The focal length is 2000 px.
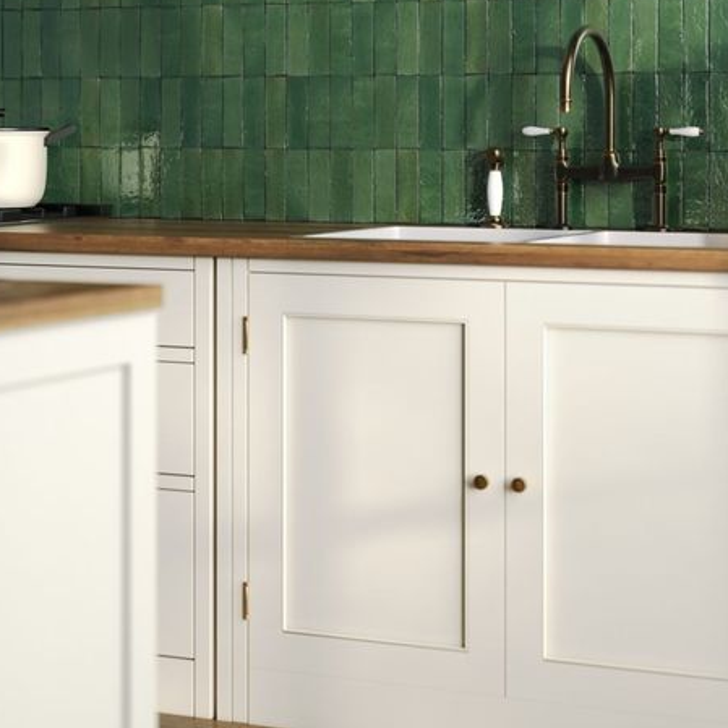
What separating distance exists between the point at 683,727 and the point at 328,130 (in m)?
1.60

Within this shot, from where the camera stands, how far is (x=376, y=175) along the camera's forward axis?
4388mm

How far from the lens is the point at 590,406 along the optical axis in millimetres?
3557

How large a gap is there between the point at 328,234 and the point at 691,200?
784mm

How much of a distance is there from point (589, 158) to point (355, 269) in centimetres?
73

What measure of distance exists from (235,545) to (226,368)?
0.34m

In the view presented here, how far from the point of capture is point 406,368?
12.1 ft

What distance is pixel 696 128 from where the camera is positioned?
4.02 m

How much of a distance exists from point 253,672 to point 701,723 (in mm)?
877

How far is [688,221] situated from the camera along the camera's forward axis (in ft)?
13.5

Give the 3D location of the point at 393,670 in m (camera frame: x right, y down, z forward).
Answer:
(0.05, 0.57, 3.75)

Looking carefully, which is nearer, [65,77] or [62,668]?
[62,668]

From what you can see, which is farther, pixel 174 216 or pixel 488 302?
pixel 174 216

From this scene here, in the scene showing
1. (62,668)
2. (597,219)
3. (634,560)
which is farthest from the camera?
(597,219)

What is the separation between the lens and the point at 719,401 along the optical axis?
137 inches

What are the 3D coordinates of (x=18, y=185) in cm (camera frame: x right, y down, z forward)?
(-77, -40, 442)

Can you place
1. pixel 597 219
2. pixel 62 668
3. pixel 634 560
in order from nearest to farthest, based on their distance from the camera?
pixel 62 668 < pixel 634 560 < pixel 597 219

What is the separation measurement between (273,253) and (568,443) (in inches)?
26.0

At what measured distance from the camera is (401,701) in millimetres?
3747

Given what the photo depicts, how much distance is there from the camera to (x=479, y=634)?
12.0ft

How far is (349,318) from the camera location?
373cm

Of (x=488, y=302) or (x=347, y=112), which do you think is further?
(x=347, y=112)

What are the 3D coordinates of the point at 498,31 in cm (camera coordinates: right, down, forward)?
(28, -70, 423)
